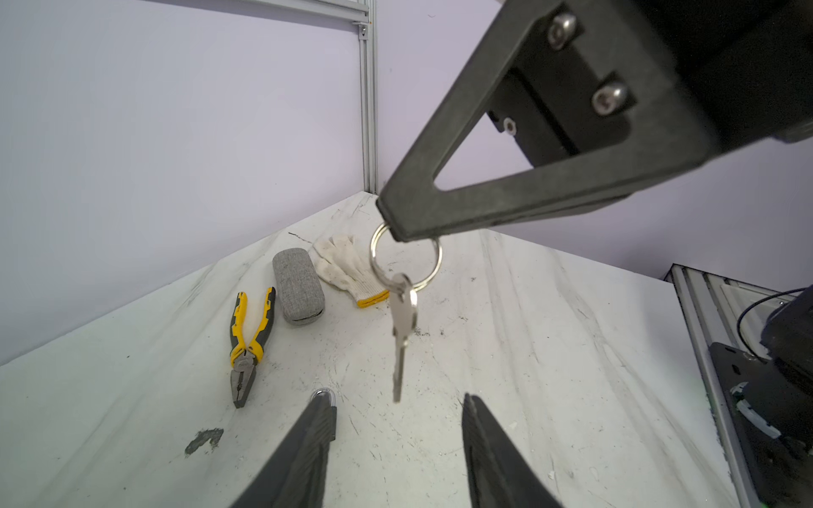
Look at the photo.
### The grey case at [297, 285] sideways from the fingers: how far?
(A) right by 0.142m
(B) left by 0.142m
(B)

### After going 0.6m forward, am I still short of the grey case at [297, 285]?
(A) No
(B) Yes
(A)

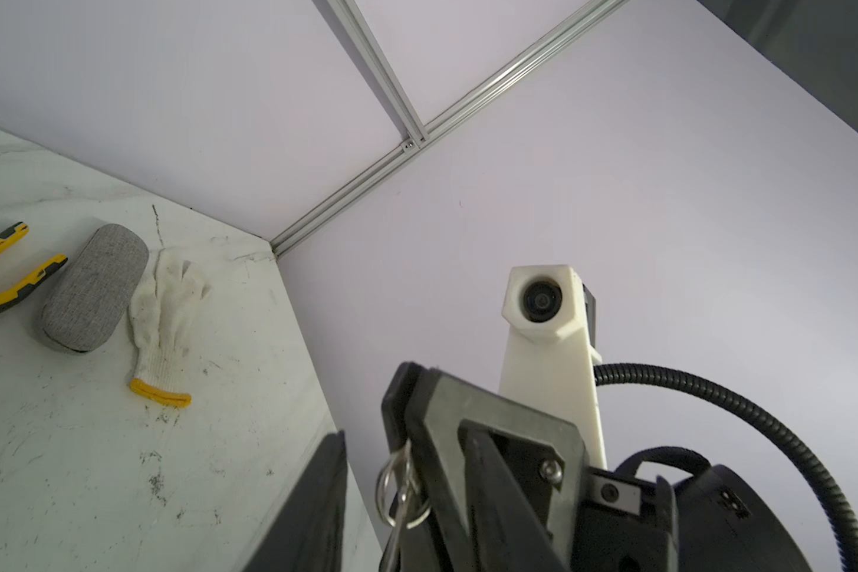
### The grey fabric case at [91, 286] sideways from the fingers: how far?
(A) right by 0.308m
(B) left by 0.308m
(B)

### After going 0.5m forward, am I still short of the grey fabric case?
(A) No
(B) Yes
(A)

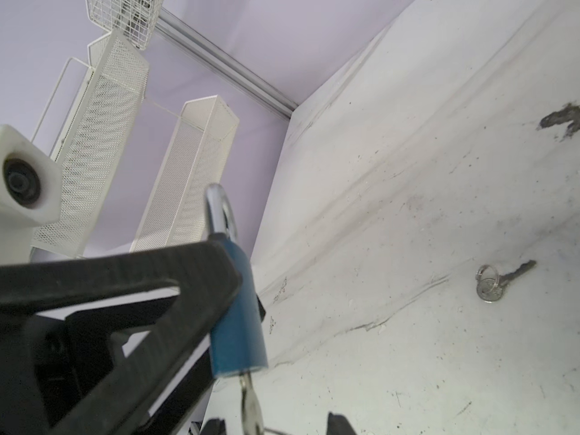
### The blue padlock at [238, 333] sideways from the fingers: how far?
left by 0.008m

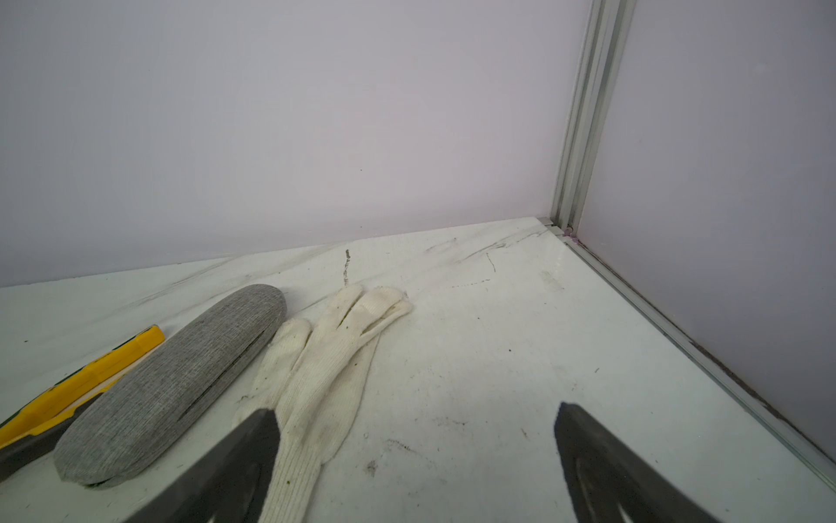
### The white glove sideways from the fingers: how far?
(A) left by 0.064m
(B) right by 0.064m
(A)

